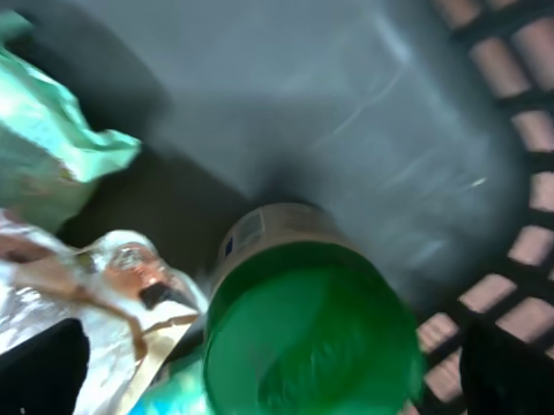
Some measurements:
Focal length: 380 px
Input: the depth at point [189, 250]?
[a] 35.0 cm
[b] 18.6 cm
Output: b
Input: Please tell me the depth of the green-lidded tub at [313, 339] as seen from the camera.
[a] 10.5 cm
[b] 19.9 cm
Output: a
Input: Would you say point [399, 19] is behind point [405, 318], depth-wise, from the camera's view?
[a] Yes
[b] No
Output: a
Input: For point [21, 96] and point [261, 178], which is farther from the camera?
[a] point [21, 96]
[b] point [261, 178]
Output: b
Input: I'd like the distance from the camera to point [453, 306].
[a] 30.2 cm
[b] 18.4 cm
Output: b
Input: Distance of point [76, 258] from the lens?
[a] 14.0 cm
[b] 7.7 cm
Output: a
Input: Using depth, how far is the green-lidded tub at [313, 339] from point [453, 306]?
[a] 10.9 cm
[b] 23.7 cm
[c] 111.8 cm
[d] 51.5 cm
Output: a
